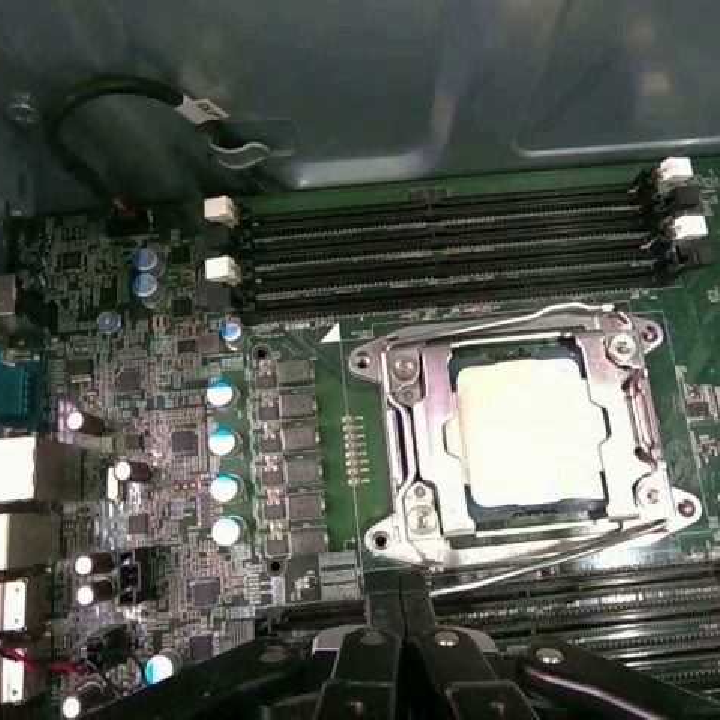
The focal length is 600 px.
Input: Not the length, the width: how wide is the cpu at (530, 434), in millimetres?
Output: Best guess: 46 millimetres.
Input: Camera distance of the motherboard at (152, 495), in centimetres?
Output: Around 18.2 centimetres.
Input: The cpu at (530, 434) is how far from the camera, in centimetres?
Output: Somewhere near 17.8 centimetres.
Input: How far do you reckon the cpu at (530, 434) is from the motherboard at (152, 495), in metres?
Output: 0.116 metres or so.
